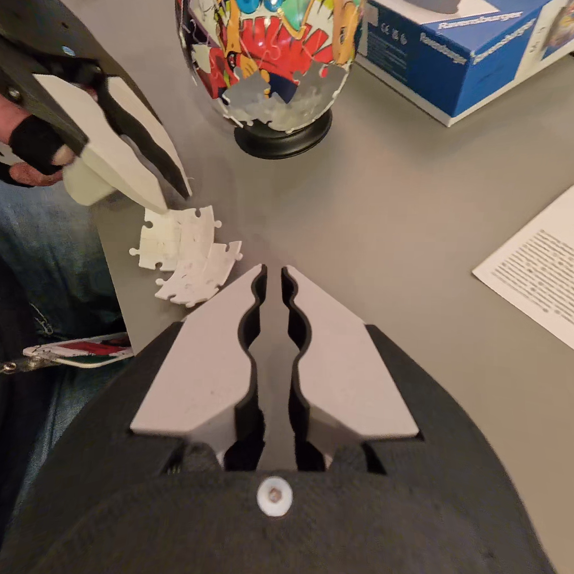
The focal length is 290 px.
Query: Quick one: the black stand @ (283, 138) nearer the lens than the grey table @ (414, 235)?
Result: No
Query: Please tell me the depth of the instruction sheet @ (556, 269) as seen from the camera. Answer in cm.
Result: Around 18.7 centimeters.
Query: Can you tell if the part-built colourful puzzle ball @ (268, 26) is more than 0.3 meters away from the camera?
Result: No
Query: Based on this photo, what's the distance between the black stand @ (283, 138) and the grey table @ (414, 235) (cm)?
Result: I'd say 13.8 centimeters.
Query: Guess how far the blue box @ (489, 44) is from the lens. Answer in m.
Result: I'd estimate 0.201 meters.
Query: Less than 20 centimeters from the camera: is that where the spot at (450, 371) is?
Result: Yes
